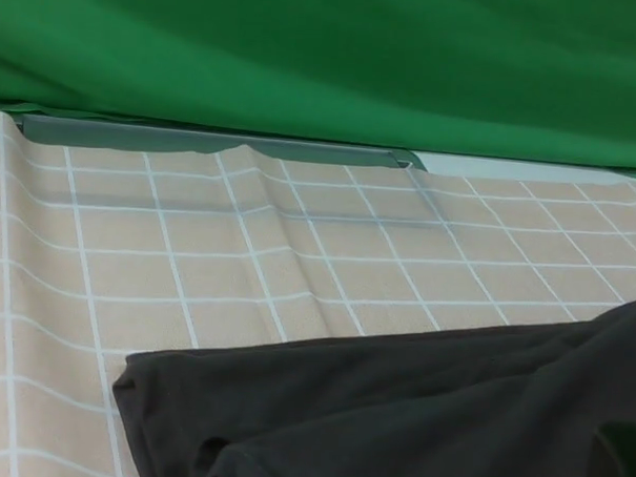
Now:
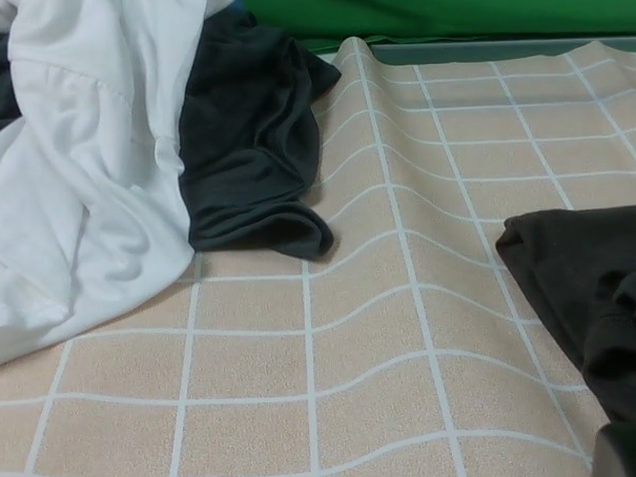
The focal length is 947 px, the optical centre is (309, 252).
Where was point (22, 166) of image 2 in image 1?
out of view
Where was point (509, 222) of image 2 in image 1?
[130, 358]
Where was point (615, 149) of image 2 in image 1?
[246, 273]
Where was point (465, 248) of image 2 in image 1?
[79, 390]
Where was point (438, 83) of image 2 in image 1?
[86, 172]
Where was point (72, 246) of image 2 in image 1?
out of view
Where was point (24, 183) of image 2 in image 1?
out of view
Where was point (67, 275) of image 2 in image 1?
out of view
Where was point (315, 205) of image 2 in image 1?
out of view
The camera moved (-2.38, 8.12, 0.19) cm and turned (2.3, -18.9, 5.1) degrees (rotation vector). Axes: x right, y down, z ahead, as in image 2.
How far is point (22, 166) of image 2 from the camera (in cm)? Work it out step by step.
Match in image 1: out of view, so can't triangulate
Depth by eye ≈ 42.2 cm
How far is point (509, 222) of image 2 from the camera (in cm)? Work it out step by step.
Match in image 1: (130, 358)
Lens distortion: small
Without the rotation = (130, 358) rotated by (-2.3, 18.9, -5.1) degrees = (457, 398)
Disparity in y = 398 - 222 = 176 px
Pixels from centre = 398 - 252 = 146 px
Depth = (focal length * move down - pixels from centre * move ahead) / disparity = (947 * 8.12 - 146 * 0.19) / 176 = (7689.64 - 27.74) / 176 = 7661.9 / 176 = 43.5 cm
